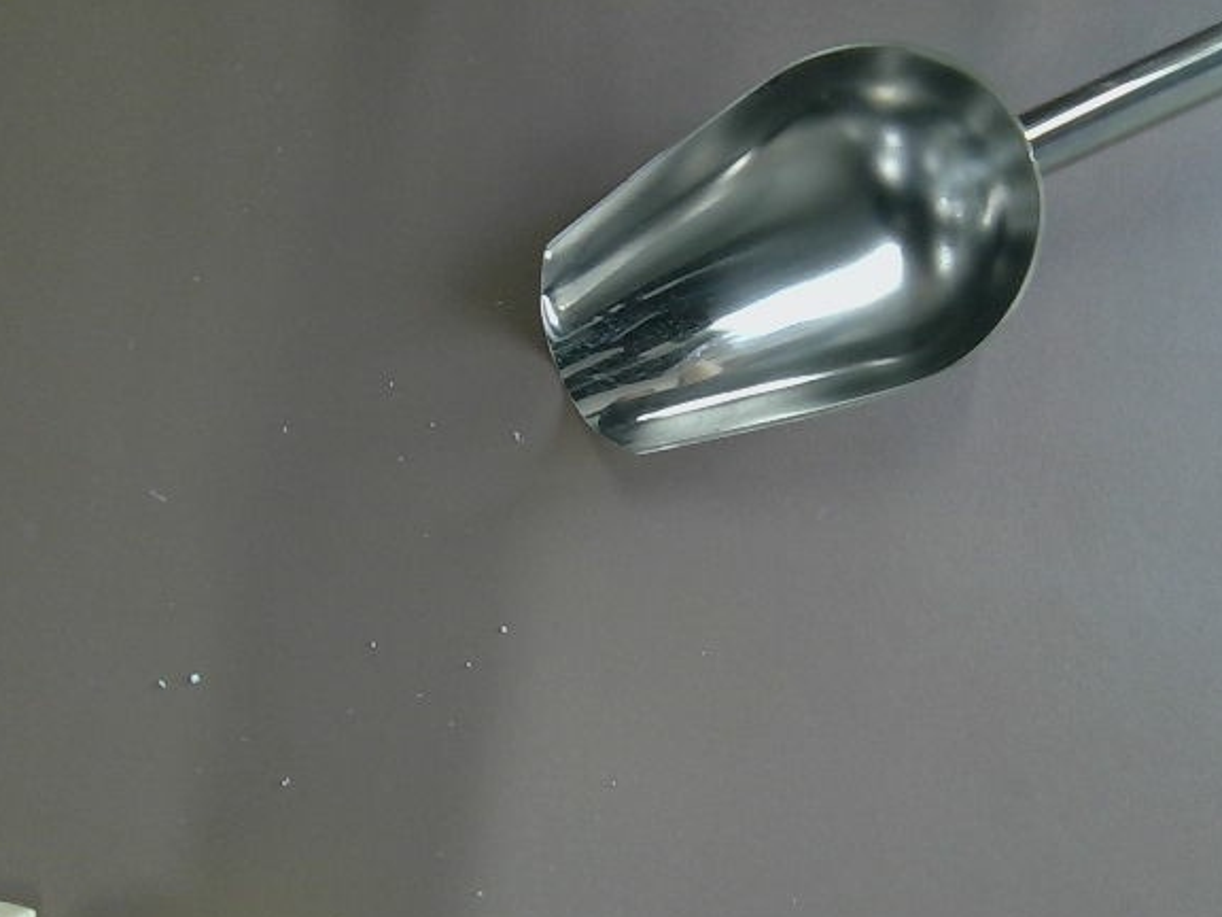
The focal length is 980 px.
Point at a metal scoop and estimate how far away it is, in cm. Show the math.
Location: (796, 249)
Edges: (891, 48), (983, 339)
Apparent size = sqrt((983 - 891)^2 + (339 - 48)^2) = 305 px
Real size: about 8.5 cm
Distance from the camera = focal length * real size / apparent size = 980 * 8.5 / 305 = 27.3 cm
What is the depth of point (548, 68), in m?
0.317
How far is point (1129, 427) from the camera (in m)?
0.316
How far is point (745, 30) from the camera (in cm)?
31.6
